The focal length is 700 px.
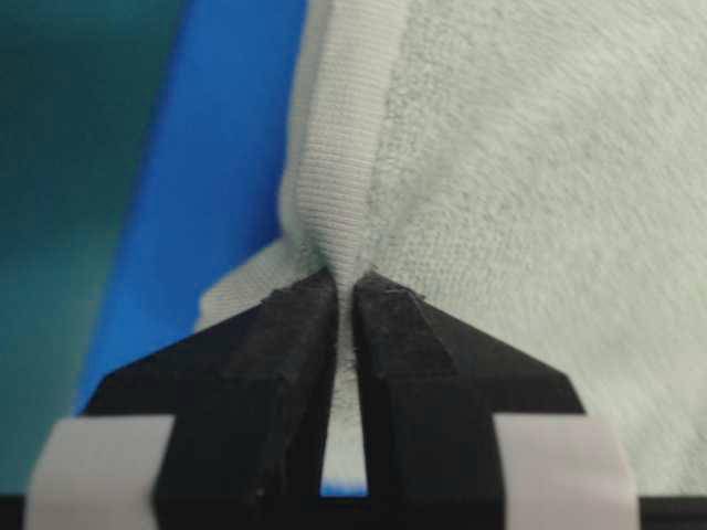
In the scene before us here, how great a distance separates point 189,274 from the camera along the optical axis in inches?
9.75

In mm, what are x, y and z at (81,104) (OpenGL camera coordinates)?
(-89, 53, -240)

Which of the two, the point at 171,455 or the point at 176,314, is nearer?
the point at 171,455

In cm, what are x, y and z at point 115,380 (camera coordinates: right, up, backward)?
(-2.9, -1.5, -9.0)

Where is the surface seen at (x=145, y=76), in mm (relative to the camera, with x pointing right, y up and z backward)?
(-65, 61, -233)

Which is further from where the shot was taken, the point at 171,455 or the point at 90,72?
the point at 90,72

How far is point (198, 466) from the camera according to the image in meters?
0.07

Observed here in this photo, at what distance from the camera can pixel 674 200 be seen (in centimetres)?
20.6

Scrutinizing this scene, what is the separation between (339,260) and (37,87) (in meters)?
0.15

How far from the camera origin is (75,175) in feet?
0.81

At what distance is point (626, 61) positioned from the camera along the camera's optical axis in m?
0.20

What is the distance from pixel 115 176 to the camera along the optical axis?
24.4 centimetres

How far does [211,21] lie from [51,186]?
83mm

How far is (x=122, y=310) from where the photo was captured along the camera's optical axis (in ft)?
0.84

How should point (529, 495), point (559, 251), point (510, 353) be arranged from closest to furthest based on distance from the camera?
point (529, 495) < point (510, 353) < point (559, 251)

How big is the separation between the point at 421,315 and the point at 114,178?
15.8 centimetres

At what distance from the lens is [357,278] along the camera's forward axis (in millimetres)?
151

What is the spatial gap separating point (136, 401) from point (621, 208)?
16.2 cm

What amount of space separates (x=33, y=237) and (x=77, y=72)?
0.205 feet

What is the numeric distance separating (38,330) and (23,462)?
0.06m

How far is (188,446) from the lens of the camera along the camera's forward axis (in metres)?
0.08

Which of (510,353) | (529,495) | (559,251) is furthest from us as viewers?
(559,251)

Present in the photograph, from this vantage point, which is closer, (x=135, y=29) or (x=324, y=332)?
(x=324, y=332)
